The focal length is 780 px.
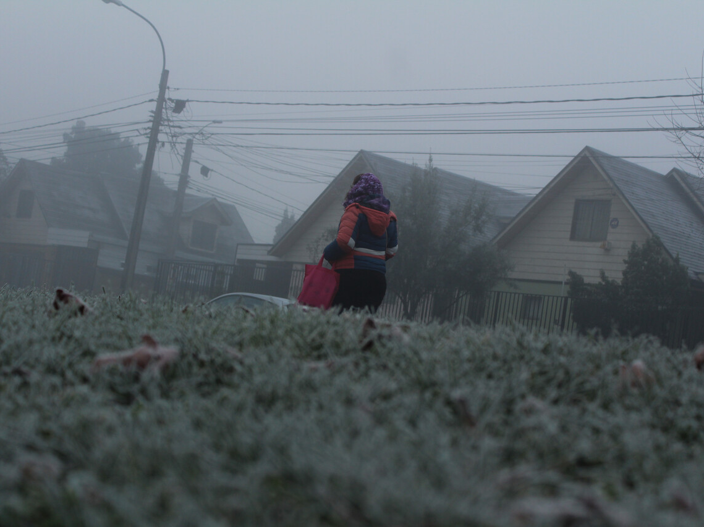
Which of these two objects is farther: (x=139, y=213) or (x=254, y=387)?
(x=139, y=213)

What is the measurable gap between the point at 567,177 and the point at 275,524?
22.4 m

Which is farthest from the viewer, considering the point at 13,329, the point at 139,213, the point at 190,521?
the point at 139,213

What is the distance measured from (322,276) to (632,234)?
57.1 ft

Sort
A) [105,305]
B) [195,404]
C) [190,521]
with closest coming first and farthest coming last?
[190,521] < [195,404] < [105,305]

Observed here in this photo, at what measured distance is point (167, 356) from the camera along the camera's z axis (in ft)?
7.95

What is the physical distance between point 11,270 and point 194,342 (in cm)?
3878

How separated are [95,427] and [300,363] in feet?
2.51

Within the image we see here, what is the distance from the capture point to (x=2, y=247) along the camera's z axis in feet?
146

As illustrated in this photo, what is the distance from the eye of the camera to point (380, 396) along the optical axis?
210cm

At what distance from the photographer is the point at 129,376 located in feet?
7.56

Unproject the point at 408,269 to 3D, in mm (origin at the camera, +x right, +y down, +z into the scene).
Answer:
(1504, 172, 20595)

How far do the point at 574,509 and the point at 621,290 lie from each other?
57.7ft

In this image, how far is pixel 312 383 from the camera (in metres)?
2.14

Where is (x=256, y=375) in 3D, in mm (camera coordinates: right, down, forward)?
(-271, 317, 2206)

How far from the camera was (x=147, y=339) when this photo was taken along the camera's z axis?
2.63 m

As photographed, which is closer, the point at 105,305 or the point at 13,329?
the point at 13,329

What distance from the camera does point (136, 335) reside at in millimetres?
2815

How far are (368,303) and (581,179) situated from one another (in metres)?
17.9

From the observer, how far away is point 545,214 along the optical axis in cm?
2315

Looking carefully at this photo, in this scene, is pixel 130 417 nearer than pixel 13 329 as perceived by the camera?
Yes

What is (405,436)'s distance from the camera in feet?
5.62

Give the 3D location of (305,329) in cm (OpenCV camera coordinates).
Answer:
(-18, 25, 294)
